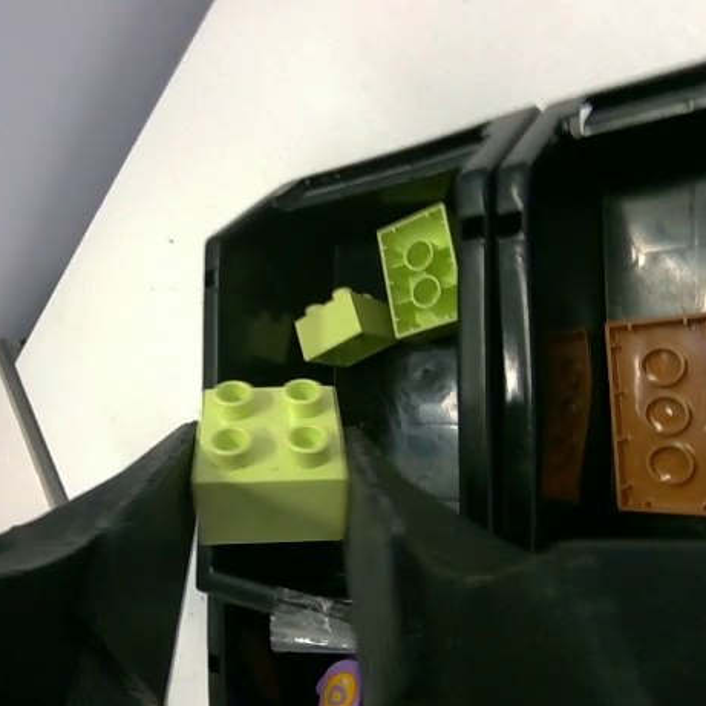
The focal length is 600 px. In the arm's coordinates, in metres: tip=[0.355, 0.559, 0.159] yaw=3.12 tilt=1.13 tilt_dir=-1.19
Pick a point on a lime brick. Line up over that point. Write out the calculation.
Lime brick: pixel (270, 460)
Where the gripper would land: (269, 438)
Gap right in the picture ~ 0.012 m
Gap up in the picture ~ -0.005 m
Picture right, in the arm's axes = (cos(yaw), sin(yaw)) = (cos(3.12), sin(3.12)) = (-1.000, 0.022)
Picture up, in the arm's axes = (-sin(yaw), cos(yaw)) = (-0.022, -1.000)
Move = gap right * picture right + gap up * picture up = 0.012 * (-1.000, 0.022) + (-0.005) * (-0.022, -1.000) = (-0.012, 0.005) m
New position = tip + move = (0.355, 0.559) + (-0.012, 0.005) = (0.343, 0.564) m
Length of the move = sqrt((-0.012)**2 + 0.005**2) = 0.013 m
Lined up already (within 0.02 m)? 0.013 < 0.02, so yes
